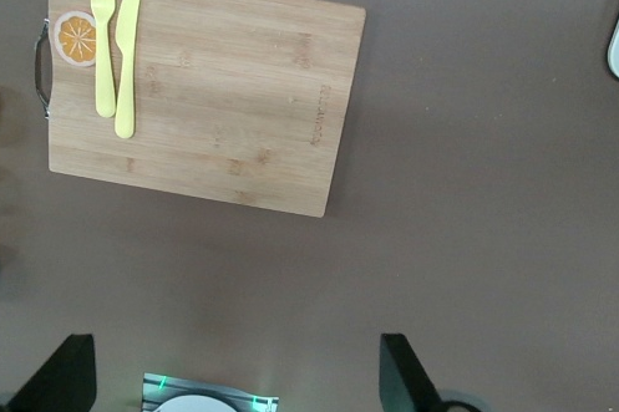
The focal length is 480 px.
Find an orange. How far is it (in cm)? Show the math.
Position in the image: (75, 26)
Endpoints: (74, 11), (74, 65)
Size in the image = 65 − 11 = 54 px
Actual size ≈ 5.6 cm
Distance = focal length × actual size / size in the image = 480 × 5.6 / 54 = 49.8 cm
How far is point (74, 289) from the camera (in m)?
0.64
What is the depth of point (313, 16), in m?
0.49
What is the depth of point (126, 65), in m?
0.52
